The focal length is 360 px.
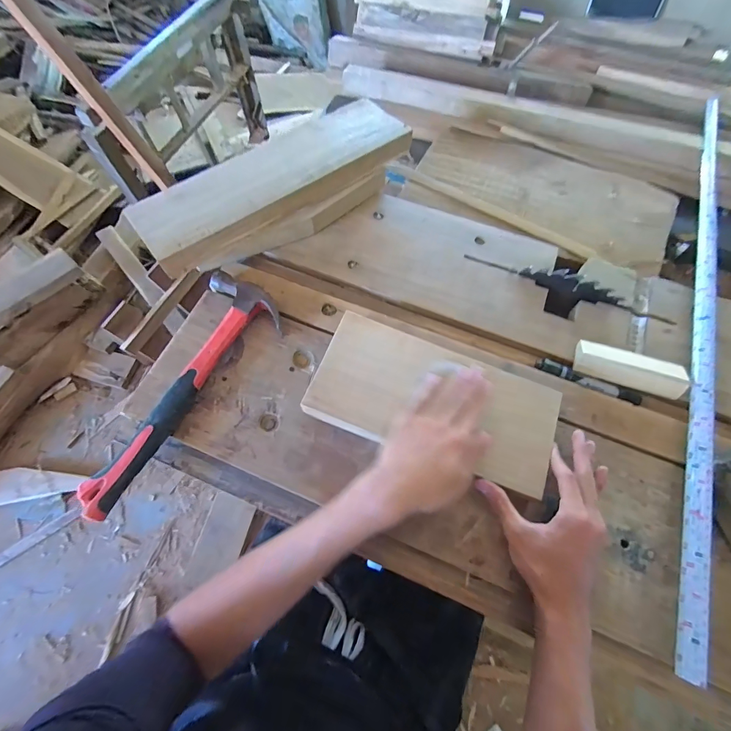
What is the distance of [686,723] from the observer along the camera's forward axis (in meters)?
1.00

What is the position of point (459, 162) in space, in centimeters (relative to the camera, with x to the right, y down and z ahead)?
(18.0, -38.7, 69.5)

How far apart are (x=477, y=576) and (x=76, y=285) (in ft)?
5.14

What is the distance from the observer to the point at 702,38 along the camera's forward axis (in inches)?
32.12

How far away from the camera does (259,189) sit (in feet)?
1.67

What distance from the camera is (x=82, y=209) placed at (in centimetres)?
154.3

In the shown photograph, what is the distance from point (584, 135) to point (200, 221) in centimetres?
71.9

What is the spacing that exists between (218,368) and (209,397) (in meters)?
0.04

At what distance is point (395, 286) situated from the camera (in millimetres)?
542

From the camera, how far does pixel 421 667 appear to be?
0.49 m

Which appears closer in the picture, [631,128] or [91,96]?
[631,128]

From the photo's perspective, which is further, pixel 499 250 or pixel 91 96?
pixel 91 96

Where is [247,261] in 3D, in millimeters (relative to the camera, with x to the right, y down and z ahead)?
(-190, -167, 586)

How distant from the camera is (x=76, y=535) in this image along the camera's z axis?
117.0 cm

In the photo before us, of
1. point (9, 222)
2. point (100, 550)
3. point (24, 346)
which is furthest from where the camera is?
point (9, 222)

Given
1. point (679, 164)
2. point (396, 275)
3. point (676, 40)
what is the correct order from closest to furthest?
point (396, 275) < point (679, 164) < point (676, 40)

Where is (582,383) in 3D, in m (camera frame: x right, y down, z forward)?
(0.283, 0.024, 0.476)

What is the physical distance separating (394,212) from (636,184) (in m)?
0.46

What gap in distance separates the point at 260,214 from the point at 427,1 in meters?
0.70

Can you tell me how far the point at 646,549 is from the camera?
39.6 cm

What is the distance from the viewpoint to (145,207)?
1.603ft

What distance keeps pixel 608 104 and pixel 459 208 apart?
0.46 metres

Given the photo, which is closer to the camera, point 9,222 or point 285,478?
point 285,478
